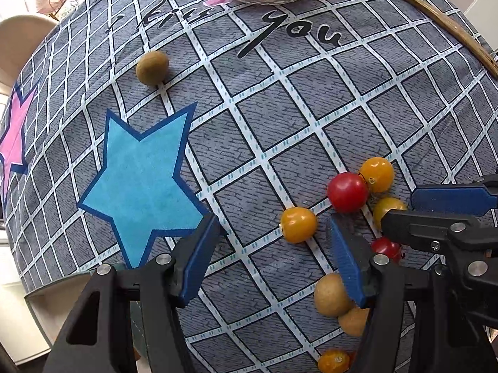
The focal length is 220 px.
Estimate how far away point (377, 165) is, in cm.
11.2
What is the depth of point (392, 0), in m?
0.155
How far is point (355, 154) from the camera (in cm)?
12.7
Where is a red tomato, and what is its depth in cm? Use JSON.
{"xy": [346, 190], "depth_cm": 10.8}
